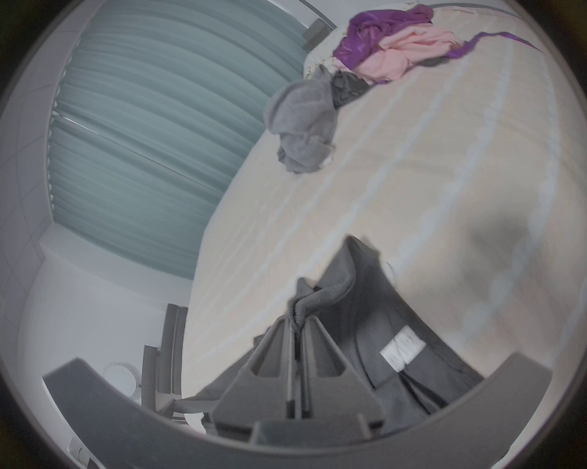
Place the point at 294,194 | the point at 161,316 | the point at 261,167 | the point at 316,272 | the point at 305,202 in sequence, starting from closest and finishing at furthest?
the point at 316,272, the point at 305,202, the point at 294,194, the point at 261,167, the point at 161,316

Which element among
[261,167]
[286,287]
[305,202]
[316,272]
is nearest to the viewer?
[316,272]

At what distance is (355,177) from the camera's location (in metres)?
0.19

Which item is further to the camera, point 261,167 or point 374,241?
point 261,167

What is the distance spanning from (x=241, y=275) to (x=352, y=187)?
0.30 meters

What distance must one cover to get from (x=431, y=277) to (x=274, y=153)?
0.56 m

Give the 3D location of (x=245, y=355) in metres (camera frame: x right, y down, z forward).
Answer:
(-0.085, 0.212, 0.229)

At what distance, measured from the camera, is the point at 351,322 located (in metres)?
0.12

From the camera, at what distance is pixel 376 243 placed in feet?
0.47

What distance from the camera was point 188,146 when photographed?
113.1cm

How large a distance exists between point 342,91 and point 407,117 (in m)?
0.20

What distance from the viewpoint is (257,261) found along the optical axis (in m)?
0.31

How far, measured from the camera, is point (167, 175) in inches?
47.99

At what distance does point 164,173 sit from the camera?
47.16 inches

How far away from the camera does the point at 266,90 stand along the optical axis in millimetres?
1016

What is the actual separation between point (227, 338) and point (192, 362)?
0.42 m

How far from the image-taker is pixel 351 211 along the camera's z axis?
0.595 feet

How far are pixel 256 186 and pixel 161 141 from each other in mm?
1324

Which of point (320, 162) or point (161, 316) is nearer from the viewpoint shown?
point (320, 162)

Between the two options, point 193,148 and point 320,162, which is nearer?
point 320,162

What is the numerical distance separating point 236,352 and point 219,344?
117mm

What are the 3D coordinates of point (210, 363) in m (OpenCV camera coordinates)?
(-0.238, 0.370, 0.343)

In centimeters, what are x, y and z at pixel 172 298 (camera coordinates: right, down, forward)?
(-172.2, 91.4, 182.6)
